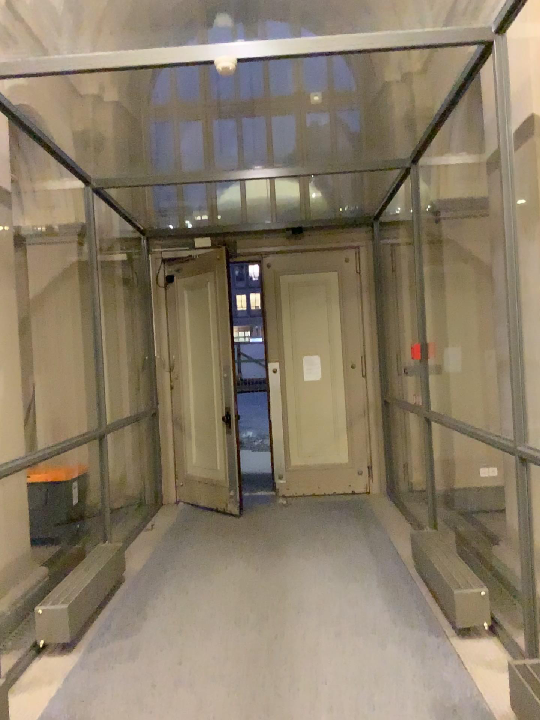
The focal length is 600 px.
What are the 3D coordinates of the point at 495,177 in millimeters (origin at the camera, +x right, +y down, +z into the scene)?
(1131, -875, 2988)

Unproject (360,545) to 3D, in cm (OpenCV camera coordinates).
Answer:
(75, 159, 491)

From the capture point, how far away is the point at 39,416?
183 inches

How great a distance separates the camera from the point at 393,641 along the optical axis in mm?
3314

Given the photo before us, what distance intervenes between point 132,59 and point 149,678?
10.4 ft

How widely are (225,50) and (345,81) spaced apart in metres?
0.91

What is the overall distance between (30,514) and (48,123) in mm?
2960

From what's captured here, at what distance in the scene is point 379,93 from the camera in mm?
3770

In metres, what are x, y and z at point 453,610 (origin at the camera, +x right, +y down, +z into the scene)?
(1.05, 1.48, 3.42)

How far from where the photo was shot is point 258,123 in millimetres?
4238

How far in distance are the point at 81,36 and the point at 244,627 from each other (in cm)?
335

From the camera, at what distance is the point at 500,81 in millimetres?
3057

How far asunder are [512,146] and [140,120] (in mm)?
2373

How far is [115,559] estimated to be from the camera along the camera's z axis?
167 inches

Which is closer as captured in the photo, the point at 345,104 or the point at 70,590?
the point at 70,590

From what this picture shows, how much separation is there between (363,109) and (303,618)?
3.29 m

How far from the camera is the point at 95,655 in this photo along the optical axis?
3.31 m

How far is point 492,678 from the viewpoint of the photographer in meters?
2.86

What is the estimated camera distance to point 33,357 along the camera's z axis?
4.55 metres
